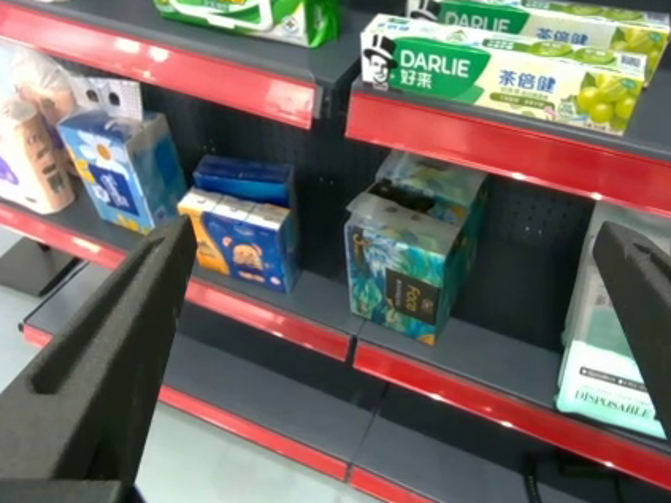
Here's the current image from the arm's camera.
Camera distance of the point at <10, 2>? 54.8 centimetres
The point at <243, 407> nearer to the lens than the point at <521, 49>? No
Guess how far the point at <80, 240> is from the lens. 80.7 centimetres
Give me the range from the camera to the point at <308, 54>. 46.4 centimetres
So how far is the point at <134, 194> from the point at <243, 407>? 42.0 centimetres
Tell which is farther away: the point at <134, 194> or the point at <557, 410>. The point at <134, 194>
